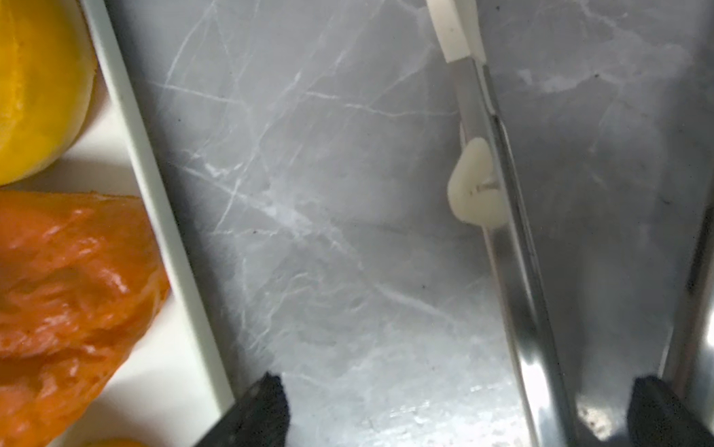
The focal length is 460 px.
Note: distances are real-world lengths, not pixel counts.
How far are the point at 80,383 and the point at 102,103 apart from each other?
85mm

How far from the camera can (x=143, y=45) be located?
17.4 cm

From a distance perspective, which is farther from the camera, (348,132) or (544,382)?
(348,132)

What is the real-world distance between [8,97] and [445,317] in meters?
0.140

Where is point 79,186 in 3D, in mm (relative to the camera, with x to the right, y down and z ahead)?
(-96, -15, 188)

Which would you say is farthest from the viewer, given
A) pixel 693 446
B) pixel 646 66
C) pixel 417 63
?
pixel 417 63

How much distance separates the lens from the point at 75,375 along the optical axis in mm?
153

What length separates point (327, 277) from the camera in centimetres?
15.4

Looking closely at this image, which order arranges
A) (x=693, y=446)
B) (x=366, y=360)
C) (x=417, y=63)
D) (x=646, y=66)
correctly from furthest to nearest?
(x=366, y=360)
(x=417, y=63)
(x=646, y=66)
(x=693, y=446)

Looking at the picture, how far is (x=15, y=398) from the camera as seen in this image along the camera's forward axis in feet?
0.482

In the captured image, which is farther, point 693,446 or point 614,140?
point 614,140

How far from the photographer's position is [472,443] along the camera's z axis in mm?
140

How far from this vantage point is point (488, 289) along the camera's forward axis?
13.2 cm

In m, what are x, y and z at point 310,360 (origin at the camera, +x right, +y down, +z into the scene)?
(-0.012, 0.039, 0.161)

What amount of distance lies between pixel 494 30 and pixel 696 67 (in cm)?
5.4

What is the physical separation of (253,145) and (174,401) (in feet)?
0.282

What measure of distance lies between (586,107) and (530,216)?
32mm

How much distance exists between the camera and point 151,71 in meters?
0.174

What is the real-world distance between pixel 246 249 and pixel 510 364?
0.091 meters

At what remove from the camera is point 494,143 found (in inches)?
4.07

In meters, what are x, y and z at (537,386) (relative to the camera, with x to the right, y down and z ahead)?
(0.045, 0.037, 0.113)

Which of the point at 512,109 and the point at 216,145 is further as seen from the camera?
the point at 216,145

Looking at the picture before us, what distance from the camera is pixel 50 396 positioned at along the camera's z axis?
0.497ft
